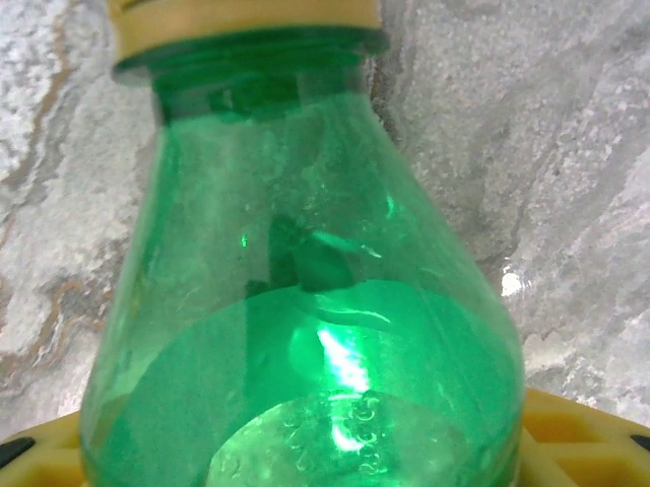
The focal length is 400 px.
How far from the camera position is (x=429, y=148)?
0.281ft

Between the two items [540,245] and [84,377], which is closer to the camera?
[540,245]

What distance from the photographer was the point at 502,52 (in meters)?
0.079

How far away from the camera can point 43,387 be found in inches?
4.55

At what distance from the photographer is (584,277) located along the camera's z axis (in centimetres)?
9.3

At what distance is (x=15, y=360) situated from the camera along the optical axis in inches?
4.45

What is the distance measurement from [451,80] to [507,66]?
0.037 ft

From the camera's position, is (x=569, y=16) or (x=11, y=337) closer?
(x=569, y=16)

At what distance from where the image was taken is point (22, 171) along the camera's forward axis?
0.309 ft

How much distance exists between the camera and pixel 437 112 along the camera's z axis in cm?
8.3

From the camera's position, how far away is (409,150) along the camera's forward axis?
3.39 inches

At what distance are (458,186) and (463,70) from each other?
0.024 m

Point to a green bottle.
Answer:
(306, 255)

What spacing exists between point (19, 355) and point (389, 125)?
0.120 meters

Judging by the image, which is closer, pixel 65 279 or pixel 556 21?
pixel 556 21

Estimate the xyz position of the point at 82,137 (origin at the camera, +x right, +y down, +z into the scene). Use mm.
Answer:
(-56, -25, 90)

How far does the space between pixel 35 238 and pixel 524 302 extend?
0.404ft

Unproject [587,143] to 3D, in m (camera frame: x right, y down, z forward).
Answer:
(0.055, -0.021, 0.083)
